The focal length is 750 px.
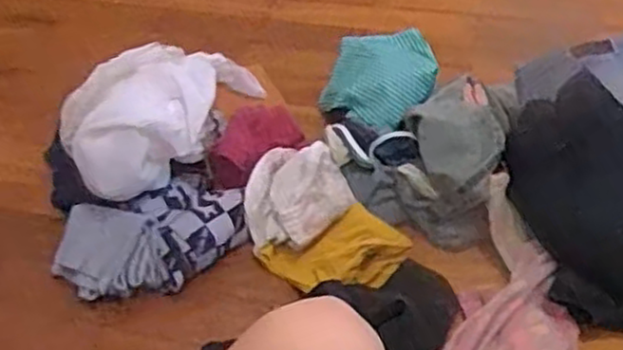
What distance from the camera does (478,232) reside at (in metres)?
1.082

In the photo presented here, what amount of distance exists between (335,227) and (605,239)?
37.0 centimetres

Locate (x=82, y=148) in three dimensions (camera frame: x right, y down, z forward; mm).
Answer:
(-329, -38, 1077)

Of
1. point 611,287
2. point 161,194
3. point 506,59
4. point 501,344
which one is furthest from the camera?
point 506,59

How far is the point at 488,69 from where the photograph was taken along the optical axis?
4.831ft

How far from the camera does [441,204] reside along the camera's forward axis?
1.093 meters

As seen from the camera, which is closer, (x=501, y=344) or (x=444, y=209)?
(x=501, y=344)

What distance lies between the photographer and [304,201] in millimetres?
1074

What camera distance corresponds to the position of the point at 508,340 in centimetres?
91.6

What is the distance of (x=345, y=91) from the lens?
4.131 feet

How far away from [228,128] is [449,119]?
13.23 inches

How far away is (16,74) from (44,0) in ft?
0.907

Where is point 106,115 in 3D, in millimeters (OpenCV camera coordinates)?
(-286, -84, 1051)

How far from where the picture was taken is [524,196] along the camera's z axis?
41.83 inches

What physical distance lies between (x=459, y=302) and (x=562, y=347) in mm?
154

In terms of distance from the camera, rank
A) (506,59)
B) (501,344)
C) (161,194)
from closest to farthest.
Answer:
(501,344) → (161,194) → (506,59)

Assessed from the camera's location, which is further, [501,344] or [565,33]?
[565,33]

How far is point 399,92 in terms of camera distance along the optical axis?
126.0cm

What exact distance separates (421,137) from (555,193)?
20.2cm

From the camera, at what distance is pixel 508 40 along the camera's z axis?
1500mm

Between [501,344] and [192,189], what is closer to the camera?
[501,344]

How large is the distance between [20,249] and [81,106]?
0.790ft

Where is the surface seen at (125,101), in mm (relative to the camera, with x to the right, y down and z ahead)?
(-261, -104, 1056)
